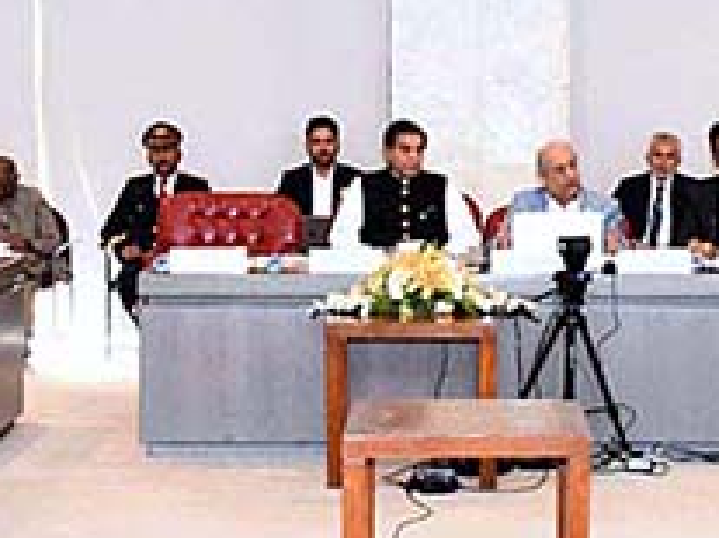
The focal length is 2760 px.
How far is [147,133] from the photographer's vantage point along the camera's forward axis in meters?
11.8

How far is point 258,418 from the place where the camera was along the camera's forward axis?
869 centimetres

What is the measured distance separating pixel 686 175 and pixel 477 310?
411 cm

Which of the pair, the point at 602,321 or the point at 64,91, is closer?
the point at 602,321

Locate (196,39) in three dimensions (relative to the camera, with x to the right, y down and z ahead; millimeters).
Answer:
(-747, -1049, 12627)

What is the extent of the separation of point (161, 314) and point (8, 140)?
4.21 m

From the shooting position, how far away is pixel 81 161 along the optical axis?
12.7 meters

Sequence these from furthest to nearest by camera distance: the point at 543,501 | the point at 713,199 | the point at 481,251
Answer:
1. the point at 713,199
2. the point at 481,251
3. the point at 543,501

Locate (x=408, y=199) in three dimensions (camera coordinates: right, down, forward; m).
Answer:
(0.18, -0.26, 10.35)

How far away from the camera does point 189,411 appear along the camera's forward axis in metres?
8.71

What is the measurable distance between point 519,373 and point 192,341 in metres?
1.03

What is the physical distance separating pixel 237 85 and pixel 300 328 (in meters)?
4.10

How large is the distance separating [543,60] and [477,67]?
0.29 meters

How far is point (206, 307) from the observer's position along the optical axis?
28.5 ft

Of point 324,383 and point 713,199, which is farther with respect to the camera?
point 713,199

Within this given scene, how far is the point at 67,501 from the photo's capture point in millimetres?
7863

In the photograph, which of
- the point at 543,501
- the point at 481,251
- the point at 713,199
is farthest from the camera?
the point at 713,199

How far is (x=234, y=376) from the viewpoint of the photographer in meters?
8.70

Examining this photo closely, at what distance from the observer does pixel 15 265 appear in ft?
31.3

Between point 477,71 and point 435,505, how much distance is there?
15.2 feet

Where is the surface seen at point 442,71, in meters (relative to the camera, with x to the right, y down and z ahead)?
(0.36, -0.87, 12.05)

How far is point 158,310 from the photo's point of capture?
8.67 meters
